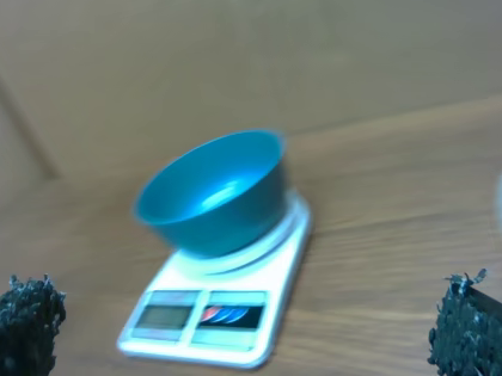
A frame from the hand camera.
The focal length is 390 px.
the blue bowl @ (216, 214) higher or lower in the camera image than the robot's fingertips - Higher.
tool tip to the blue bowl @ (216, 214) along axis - 21.0 cm.
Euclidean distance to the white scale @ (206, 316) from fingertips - 27.3 cm.
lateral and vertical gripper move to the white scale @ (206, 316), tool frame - 4.5 cm left / 19.8 cm down.
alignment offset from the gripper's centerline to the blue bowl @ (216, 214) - 3.4 cm left / 10.9 cm down.
